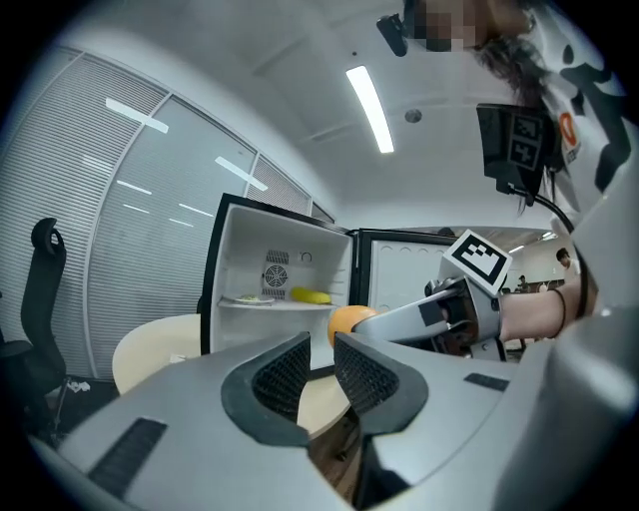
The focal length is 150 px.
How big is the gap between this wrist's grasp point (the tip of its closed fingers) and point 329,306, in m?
0.383

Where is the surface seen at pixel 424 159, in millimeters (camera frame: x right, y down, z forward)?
(2085, -1955, 2369)

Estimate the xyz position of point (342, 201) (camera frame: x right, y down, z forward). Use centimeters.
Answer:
(48.2, -121.8, 319.9)

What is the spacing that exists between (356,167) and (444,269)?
3511 millimetres

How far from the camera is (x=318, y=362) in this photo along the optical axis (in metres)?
0.405

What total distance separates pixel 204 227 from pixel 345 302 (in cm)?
126.1

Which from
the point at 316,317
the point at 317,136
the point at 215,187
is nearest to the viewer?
the point at 316,317

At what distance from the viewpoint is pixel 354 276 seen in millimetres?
454

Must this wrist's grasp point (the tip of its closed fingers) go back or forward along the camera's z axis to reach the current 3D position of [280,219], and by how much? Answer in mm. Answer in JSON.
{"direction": "forward", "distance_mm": 268}

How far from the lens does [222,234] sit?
0.297 m

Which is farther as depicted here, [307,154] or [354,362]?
[307,154]

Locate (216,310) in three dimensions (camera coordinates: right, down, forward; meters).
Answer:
(-0.237, 0.124, 0.289)

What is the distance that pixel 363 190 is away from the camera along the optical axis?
2.979 meters

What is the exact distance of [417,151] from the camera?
225.4 cm

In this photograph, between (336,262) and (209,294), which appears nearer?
(209,294)

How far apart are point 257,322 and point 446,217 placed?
118.32 inches

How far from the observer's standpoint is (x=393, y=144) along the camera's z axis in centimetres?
162.8

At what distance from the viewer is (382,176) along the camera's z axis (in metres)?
2.802

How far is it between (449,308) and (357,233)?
1.270ft

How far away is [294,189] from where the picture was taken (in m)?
2.023

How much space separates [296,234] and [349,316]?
0.382m

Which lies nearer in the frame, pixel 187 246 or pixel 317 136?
pixel 187 246

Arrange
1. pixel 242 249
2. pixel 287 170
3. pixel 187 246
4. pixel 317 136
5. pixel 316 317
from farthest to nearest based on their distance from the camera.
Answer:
pixel 317 136, pixel 287 170, pixel 187 246, pixel 316 317, pixel 242 249

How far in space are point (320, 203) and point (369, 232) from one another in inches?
90.68

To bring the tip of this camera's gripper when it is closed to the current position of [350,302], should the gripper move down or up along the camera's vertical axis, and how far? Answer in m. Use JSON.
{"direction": "down", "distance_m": 0.091}

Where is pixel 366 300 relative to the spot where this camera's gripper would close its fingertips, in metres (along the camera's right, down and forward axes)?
(0.125, 0.077, 0.307)

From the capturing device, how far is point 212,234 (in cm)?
28.6
